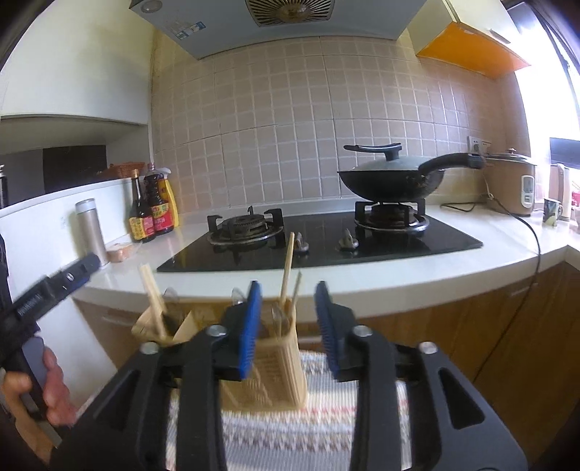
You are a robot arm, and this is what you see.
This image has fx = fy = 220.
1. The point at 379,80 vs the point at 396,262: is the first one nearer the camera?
No
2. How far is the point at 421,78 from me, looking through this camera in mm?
664
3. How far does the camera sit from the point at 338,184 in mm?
849
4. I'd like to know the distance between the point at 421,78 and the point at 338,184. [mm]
647
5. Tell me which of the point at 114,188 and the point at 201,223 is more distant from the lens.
point at 201,223
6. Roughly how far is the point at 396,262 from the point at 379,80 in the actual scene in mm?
783
